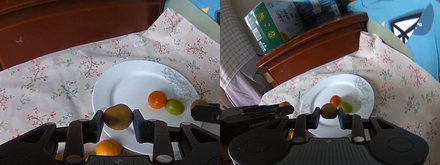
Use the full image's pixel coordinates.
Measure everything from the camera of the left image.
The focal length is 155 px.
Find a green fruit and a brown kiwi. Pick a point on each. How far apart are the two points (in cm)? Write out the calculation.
Green fruit: pixel (174, 106), depth ≈ 24.5 cm
Brown kiwi: pixel (117, 116), depth ≈ 14.2 cm
Offset in the image plane ≈ 9.5 cm
Depth offset = 24.5 - 14.2 = 10.3 cm
Straight-line distance = √(offset in the image plane² + depth offset²) = √(9.5² + 10.3²) = 14.0 cm
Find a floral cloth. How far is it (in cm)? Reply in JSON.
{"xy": [36, 82], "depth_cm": 27.9}
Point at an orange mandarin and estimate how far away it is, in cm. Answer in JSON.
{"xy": [157, 99], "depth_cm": 25.1}
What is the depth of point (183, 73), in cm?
34.4
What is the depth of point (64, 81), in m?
0.291
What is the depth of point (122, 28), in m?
0.390
